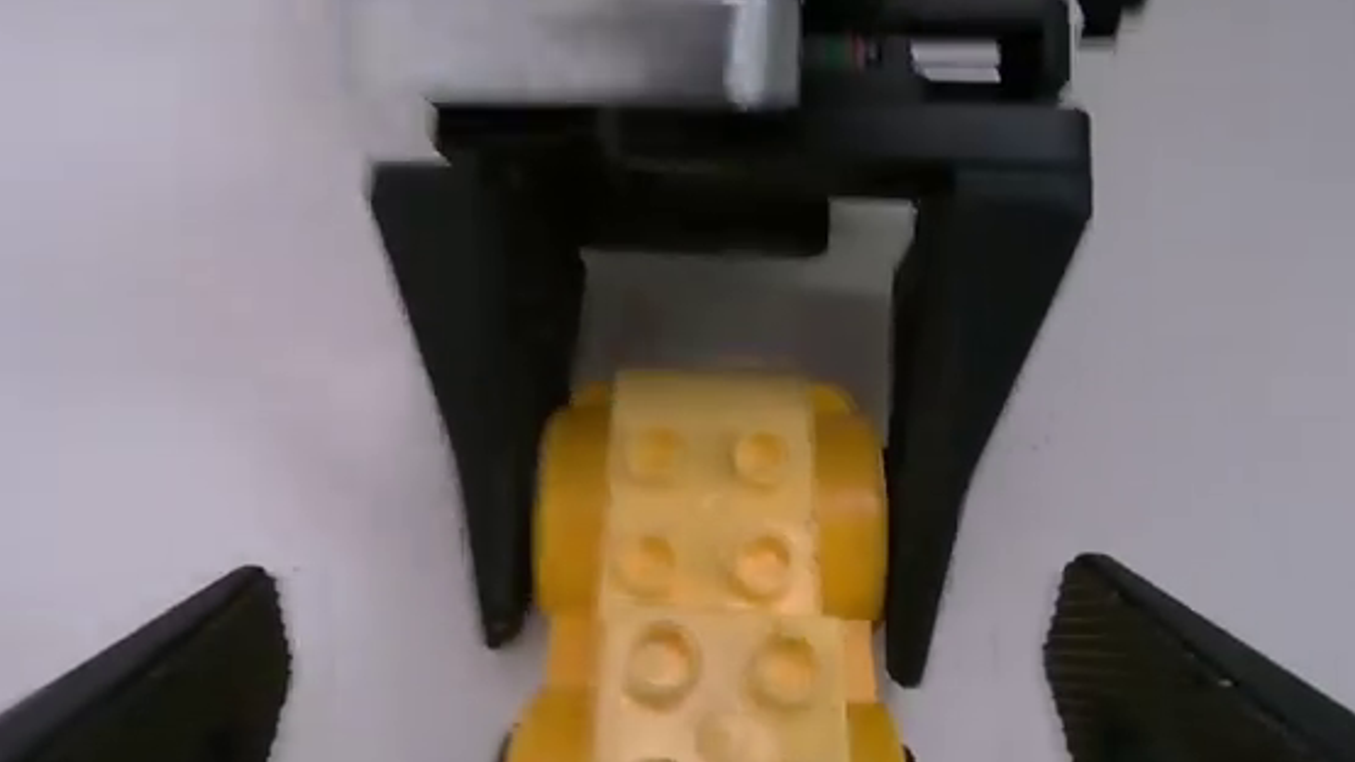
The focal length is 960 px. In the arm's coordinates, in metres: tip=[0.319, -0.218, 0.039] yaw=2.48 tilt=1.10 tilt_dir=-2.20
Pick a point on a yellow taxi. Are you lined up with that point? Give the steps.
Yellow taxi: at (719, 492)
Going straight down, the gripper lands at: (690, 697)
Offset right in the image ≈ 0.005 m
Offset up in the image ≈ 0.028 m
Image right, in the arm's axes = (cos(yaw), sin(yaw)) = (cos(2.48), sin(2.48)) = (-0.789, 0.614)
Image up, in the arm's axes = (-sin(yaw), cos(yaw)) = (-0.614, -0.789)
Move = offset right × image right + offset up × image up = 0.005 × (-0.789, 0.614) + 0.028 × (-0.614, -0.789) = (-0.021, -0.019) m
Target = tip + move = (0.319, -0.218) + (-0.021, -0.019) = (0.298, -0.237) m
Distance to move = √((-0.021)² + (-0.019)²) = 0.028 m
Lined up (within 0.02 m)? 0.028 ≥ 0.02, so no
